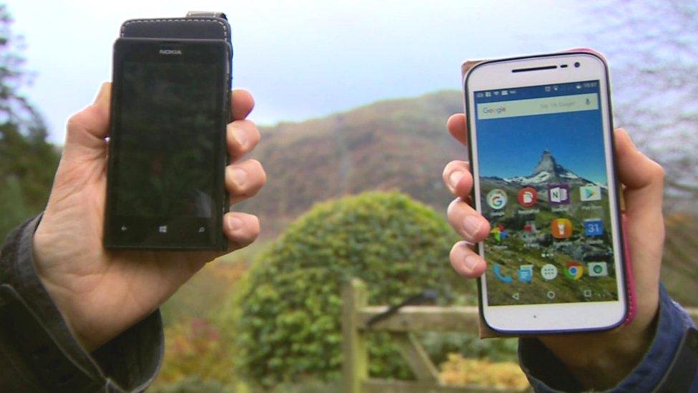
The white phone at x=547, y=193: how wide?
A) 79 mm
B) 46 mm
A) 79 mm
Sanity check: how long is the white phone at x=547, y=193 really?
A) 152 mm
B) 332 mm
A) 152 mm
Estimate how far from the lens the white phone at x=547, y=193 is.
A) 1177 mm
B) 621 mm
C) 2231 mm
B) 621 mm
